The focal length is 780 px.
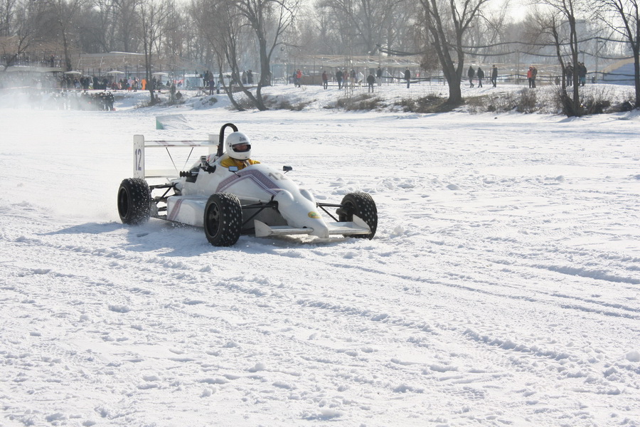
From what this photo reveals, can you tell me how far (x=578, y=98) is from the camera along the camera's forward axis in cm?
3416

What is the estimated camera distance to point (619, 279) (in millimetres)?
7582

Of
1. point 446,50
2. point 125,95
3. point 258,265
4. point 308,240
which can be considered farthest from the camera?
point 125,95

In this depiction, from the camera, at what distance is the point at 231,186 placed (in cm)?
1033

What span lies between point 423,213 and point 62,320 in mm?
6601

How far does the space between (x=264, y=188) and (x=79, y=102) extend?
50443 mm

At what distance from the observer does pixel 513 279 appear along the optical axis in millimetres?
7715

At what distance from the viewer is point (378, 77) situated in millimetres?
59969

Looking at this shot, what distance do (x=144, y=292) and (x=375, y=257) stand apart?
273 cm

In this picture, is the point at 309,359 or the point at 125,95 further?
the point at 125,95

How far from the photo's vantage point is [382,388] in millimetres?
5004

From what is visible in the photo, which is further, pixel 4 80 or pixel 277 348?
pixel 4 80

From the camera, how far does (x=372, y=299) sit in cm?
707

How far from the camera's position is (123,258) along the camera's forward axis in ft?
29.3

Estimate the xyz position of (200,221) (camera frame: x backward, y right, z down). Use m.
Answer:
(-10.27, -1.58, 0.11)

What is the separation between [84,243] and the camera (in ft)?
32.4

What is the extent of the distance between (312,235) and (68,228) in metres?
3.68

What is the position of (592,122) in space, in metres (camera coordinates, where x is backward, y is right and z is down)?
(-31.25, 10.94, -3.65)

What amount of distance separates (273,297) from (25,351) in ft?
7.47

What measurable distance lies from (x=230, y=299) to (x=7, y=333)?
1919 millimetres

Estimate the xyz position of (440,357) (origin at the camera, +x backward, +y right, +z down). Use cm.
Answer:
(-552, 86, 102)

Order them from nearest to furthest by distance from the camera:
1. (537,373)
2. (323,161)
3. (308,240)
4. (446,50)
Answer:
(537,373) → (308,240) → (323,161) → (446,50)

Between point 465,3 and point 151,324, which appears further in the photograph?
point 465,3
